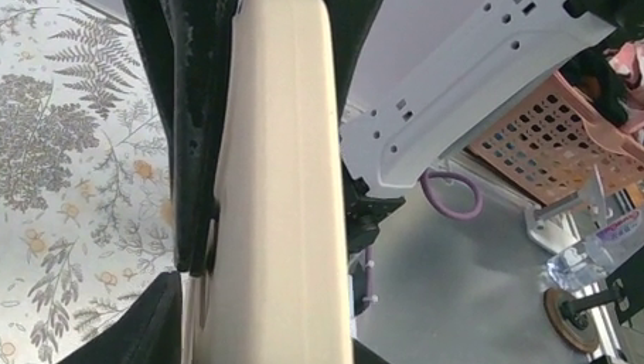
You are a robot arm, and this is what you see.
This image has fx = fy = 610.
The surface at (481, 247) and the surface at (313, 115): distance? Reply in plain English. 79.7 centimeters or so.
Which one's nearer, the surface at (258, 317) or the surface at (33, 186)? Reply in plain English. That would be the surface at (258, 317).
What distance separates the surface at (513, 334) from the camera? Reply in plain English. I'd say 76.3 centimeters.
